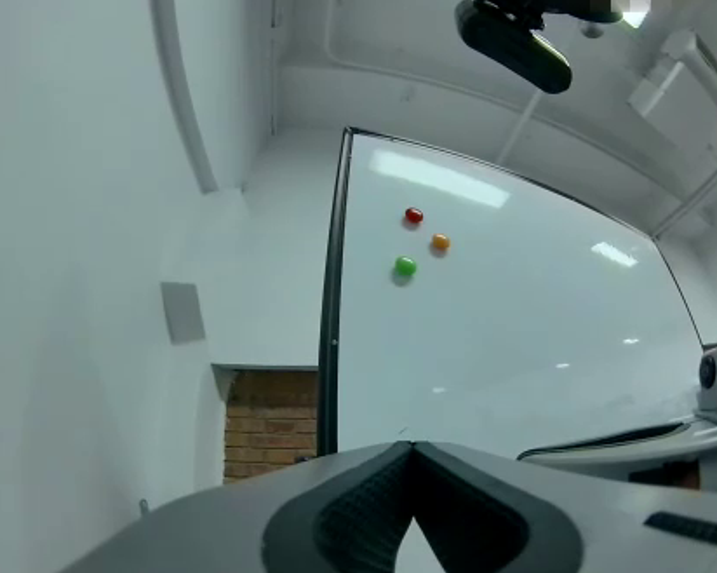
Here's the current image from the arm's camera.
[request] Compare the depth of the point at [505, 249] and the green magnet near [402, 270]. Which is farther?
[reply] The point at [505, 249]
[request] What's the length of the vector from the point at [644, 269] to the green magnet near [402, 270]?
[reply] 78.6cm
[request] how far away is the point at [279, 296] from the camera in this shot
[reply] 110.2cm
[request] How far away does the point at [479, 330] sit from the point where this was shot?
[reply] 31.0cm
